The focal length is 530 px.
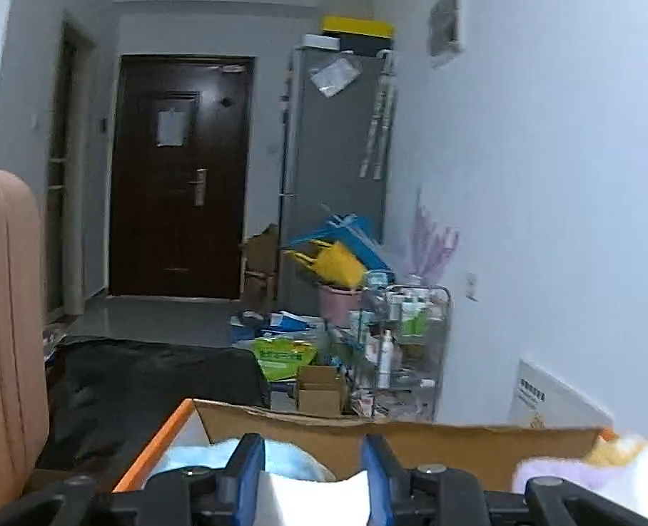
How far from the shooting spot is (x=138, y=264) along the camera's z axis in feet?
14.824

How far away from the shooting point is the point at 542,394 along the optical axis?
1247 millimetres

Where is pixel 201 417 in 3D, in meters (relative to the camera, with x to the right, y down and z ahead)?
(-0.092, 0.114, 0.379)

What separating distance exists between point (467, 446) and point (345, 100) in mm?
2677

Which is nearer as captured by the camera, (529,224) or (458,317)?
(529,224)

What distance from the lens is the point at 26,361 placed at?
31.4cm

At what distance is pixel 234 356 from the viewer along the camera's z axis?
1.063 meters

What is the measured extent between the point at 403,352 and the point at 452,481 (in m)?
1.903

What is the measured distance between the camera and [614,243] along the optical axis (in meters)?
1.039

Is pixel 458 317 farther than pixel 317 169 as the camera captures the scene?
No

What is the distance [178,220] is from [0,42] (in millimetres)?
2585

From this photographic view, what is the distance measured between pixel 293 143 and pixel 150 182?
208.8 cm

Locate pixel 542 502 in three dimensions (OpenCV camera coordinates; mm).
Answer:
(40, 42, 83)

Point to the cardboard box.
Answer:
[390,437]

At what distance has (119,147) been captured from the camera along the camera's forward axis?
170.95 inches

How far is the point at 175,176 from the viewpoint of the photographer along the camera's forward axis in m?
4.473

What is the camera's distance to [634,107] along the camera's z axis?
0.966 m

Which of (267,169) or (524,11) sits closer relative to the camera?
(524,11)
